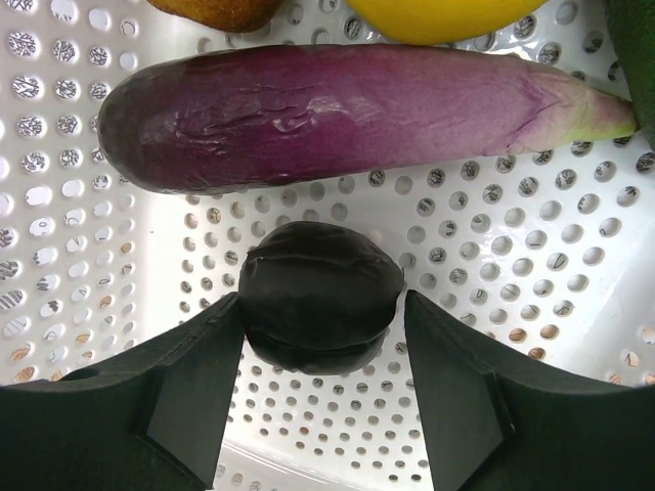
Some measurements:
Prompt: is the gripper right of the yellow lemon
Yes or no?
Response: no

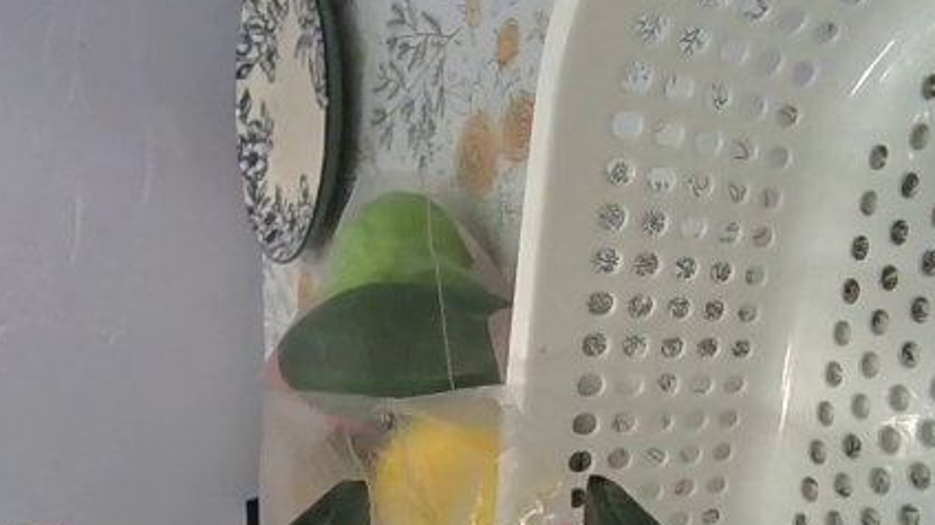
Prompt: is the gripper right of the yellow lemon
Yes or no?
Response: yes

